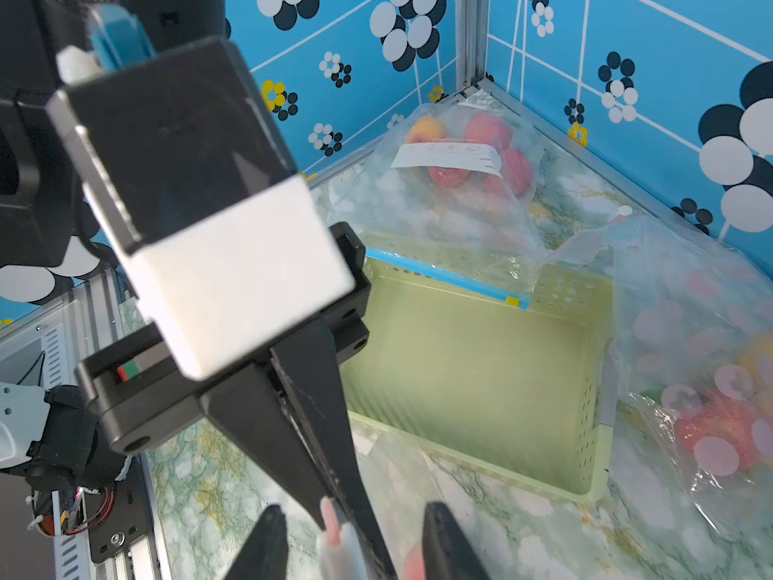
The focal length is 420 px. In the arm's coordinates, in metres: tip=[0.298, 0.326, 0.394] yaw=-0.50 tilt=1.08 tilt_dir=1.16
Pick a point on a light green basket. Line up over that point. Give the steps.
Light green basket: pixel (476, 375)
Spot straight below the gripper: (363, 544)
Gap right in the picture ≈ 0.093 m
Gap up in the picture ≈ 0.191 m
Picture right, in the arm's axes = (cos(yaw), sin(yaw)) = (cos(-0.50), sin(-0.50)) = (0.878, -0.479)
Picture up, in the arm's axes = (-sin(yaw), cos(yaw)) = (0.479, 0.878)
Move = gap right * picture right + gap up * picture up = 0.093 * (0.878, -0.479) + 0.191 * (0.479, 0.878) = (0.173, 0.123) m
New position = tip + move = (0.298, 0.326) + (0.173, 0.123) = (0.471, 0.449) m
Length of the move = sqrt(0.173^2 + 0.123^2) = 0.212 m
Lined up to begin with (within 0.02 m)? 0.212 >= 0.02, so no
